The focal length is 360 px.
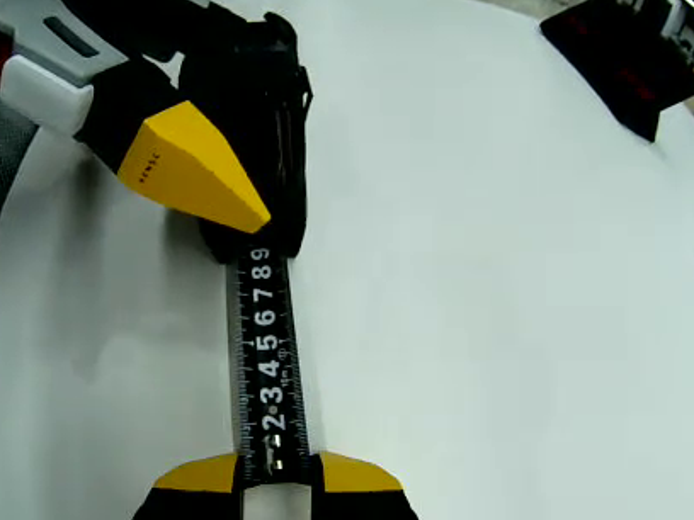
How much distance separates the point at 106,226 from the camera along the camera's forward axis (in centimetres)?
16.4

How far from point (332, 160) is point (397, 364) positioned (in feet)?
0.397

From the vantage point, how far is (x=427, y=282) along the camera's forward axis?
0.170 meters

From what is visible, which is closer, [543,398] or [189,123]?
[189,123]

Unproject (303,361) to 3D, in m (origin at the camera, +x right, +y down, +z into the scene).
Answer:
(-0.017, 0.042, 0.145)

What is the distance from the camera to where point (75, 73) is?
0.238ft

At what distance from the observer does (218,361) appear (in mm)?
137

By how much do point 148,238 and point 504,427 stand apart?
7.60 inches

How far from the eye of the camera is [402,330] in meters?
0.156

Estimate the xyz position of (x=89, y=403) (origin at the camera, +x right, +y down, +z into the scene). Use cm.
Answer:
(-10.9, 6.3, 11.8)

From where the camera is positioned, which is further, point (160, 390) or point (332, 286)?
point (332, 286)

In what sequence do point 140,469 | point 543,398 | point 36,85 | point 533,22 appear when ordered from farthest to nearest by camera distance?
point 533,22
point 543,398
point 140,469
point 36,85

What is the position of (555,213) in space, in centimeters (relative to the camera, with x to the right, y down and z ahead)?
(13.7, -3.1, 20.6)

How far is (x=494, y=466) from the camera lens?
0.128 m

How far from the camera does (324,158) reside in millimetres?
206

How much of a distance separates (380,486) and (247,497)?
6.1 cm

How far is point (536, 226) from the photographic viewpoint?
19.6 centimetres

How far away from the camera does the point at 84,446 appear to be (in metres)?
0.108

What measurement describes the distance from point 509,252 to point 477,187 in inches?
1.79

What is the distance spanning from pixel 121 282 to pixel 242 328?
7.6 centimetres

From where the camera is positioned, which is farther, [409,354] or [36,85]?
[409,354]

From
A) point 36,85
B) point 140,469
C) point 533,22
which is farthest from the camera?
point 533,22

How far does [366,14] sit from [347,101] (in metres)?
0.193
